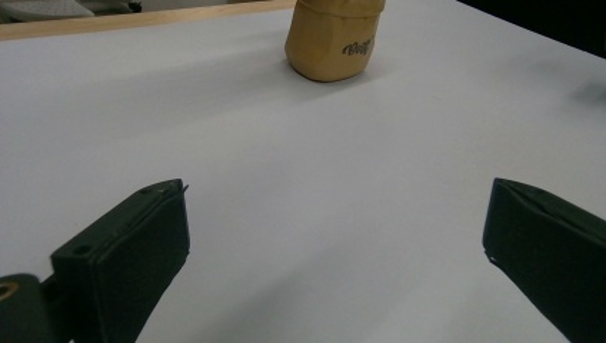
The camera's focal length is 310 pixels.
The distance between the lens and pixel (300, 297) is 14 cm.
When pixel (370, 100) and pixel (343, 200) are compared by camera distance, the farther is pixel (370, 100).
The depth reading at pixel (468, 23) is 50 cm.
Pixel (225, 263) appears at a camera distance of 15 cm.
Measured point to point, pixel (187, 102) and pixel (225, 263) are 14 cm apart.
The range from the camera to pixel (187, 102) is 24 cm.
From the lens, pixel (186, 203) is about 17 cm away.
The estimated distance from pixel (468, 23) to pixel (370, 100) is 35 cm.
